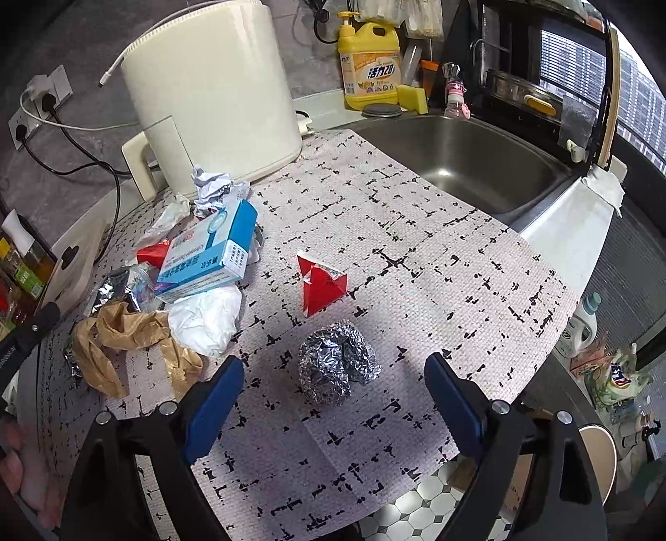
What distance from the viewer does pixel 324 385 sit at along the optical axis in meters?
0.131

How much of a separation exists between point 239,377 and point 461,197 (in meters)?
0.565

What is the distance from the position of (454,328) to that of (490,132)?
483 mm

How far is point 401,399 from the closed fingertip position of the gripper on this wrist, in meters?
0.052

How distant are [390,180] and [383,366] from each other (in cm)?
20.8

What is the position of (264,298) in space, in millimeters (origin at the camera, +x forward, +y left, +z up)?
(200, 55, -10)

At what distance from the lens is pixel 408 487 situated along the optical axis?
107 millimetres

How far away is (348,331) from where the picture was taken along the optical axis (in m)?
0.139

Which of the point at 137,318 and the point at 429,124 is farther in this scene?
the point at 429,124

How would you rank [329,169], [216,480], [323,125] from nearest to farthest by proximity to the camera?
[216,480] < [329,169] < [323,125]

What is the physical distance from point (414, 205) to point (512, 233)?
0.334 ft

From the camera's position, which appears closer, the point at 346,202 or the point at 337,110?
the point at 346,202

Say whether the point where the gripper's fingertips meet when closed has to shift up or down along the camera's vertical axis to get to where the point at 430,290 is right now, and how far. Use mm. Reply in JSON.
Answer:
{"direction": "up", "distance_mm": 33}

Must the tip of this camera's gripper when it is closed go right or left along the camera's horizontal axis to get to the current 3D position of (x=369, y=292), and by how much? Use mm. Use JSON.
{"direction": "right", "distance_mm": 26}

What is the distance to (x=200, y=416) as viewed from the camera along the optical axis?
68mm

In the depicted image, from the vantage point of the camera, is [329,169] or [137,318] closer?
[137,318]

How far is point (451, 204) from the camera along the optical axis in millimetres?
237

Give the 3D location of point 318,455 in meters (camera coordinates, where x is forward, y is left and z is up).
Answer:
(0.125, 0.008, -0.099)

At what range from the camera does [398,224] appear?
223 mm

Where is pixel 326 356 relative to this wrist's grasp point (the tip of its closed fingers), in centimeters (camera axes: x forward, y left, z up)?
(0.1, 0.4, 0.0)

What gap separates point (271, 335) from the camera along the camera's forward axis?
179 mm

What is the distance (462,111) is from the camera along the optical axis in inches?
12.50

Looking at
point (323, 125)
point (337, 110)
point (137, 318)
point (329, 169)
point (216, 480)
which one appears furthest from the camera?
point (337, 110)

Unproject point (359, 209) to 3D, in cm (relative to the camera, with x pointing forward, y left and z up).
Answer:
(24.8, -2.7, 7.6)

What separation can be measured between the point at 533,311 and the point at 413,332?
103 millimetres

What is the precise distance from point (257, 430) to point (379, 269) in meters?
0.148

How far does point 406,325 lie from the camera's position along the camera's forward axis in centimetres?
16.8
